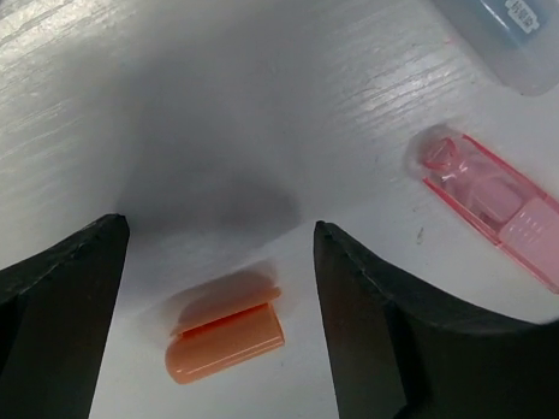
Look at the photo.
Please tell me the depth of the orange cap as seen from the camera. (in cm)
15.7 centimetres
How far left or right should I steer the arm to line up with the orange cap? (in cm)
Right by 0.8 centimetres
